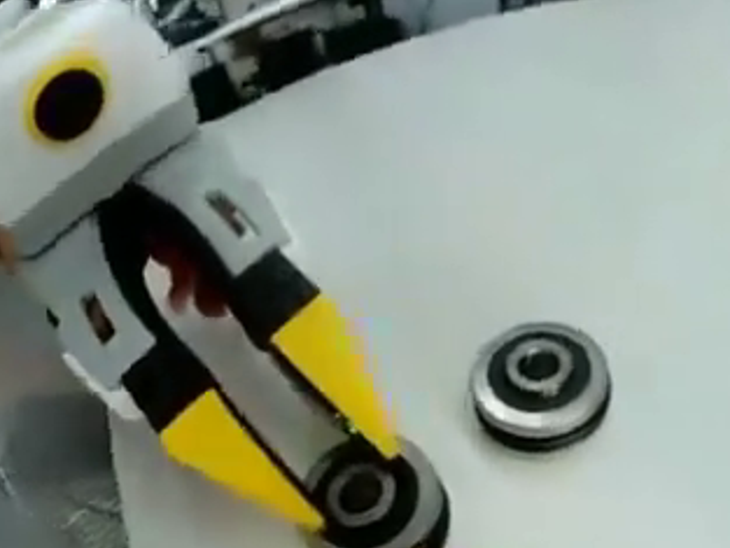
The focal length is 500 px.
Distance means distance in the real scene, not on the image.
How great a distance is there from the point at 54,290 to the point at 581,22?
69.3 centimetres

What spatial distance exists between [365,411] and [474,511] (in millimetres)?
45

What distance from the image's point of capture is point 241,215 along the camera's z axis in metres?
0.155

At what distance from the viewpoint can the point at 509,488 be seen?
0.131m

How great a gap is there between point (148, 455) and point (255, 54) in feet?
13.219

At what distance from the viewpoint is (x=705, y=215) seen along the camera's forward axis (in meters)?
0.197

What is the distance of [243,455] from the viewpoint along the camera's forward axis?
0.397 feet

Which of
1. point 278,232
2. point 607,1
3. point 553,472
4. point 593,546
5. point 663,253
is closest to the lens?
point 593,546

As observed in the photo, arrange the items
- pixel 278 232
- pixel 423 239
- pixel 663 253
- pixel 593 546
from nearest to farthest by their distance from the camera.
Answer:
pixel 593 546 < pixel 278 232 < pixel 663 253 < pixel 423 239

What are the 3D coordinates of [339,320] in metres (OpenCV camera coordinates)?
(-0.007, 0.013, 0.138)

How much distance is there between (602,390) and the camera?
0.420ft

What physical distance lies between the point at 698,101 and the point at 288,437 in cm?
36.6

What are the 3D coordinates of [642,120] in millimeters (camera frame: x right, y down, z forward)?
(188, -112, 292)

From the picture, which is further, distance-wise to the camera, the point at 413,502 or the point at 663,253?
the point at 663,253

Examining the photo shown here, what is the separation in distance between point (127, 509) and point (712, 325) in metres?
0.242

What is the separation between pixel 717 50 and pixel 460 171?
0.392 m

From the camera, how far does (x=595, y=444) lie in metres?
0.132

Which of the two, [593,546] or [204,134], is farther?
[204,134]

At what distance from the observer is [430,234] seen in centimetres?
24.6

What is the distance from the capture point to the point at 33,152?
0.121 m

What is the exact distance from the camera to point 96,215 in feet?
0.504

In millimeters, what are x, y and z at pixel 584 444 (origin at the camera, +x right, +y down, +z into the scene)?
(66, 52, 133)

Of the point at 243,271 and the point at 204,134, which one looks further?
the point at 204,134
